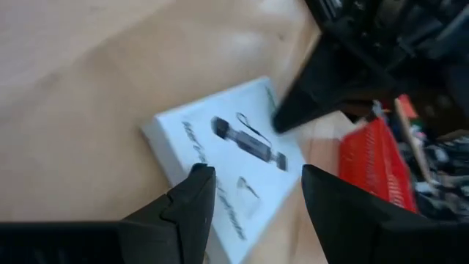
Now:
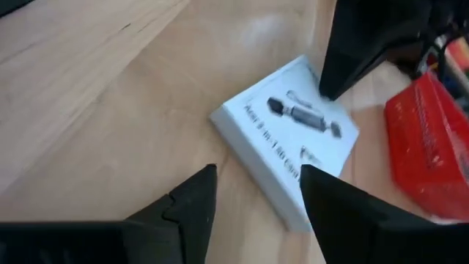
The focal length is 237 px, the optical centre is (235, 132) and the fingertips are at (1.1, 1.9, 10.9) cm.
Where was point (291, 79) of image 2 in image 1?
[244, 100]
